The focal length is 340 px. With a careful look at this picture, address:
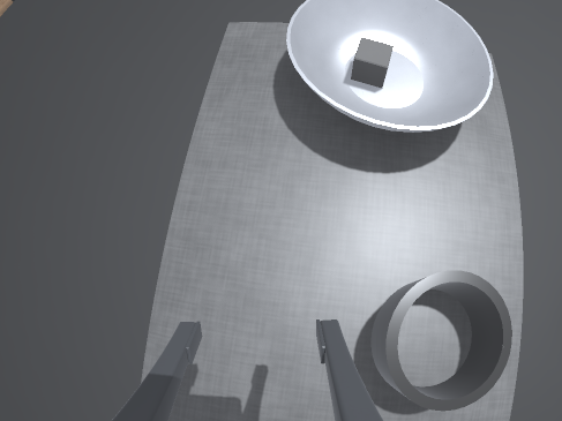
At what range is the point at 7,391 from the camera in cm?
22.9

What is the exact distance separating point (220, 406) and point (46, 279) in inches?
7.84

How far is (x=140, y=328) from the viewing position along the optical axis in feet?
0.807

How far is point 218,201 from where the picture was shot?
274 mm

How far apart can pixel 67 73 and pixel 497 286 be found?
0.517m

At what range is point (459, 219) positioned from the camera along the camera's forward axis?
0.254m

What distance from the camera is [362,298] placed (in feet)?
0.794

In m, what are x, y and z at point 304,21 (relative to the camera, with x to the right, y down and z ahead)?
(0.022, -0.174, 0.279)

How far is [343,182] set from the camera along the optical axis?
0.272 metres

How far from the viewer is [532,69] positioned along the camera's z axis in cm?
30.1

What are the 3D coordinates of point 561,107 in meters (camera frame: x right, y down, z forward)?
(0.320, -0.118, 0.283)

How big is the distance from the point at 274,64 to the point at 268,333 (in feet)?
0.817

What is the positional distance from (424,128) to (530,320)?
0.185 metres

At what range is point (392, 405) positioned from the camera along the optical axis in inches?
8.43
